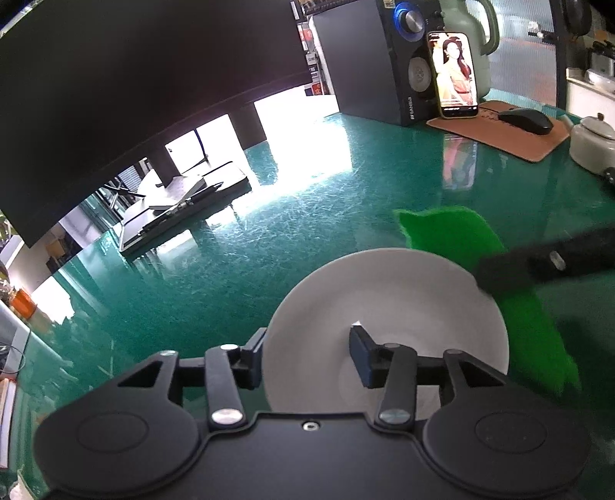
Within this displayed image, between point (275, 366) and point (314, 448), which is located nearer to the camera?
point (314, 448)

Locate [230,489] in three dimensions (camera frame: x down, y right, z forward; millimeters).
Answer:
(41, -15, 39)

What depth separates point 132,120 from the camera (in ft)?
0.979

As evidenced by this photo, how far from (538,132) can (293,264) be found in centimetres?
43.9

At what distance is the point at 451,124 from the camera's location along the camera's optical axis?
39.0 cm

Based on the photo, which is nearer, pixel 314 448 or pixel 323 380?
pixel 314 448

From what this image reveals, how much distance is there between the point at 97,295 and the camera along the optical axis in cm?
31.8

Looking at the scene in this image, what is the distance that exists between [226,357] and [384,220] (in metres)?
0.215

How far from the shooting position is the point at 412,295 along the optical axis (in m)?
0.143

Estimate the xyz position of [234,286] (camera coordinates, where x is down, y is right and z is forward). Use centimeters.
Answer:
(1.8, -7.1, 25.5)

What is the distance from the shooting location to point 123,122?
292 mm

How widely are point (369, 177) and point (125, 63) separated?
0.363 m

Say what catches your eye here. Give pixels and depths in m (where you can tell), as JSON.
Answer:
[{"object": "speaker", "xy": [369, 58], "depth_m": 0.383}, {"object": "green table", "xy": [269, 269], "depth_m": 0.259}, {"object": "mouse", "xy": [527, 121], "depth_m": 0.322}, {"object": "white bowl", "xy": [404, 300], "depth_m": 0.144}, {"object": "large dark monitor", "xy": [135, 96], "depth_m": 0.280}, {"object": "white teapot", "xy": [592, 142]}]

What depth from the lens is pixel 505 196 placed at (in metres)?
0.246

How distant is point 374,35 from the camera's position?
0.335m

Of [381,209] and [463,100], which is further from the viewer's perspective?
[463,100]

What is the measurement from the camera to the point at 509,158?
0.960ft

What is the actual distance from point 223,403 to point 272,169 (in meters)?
0.403
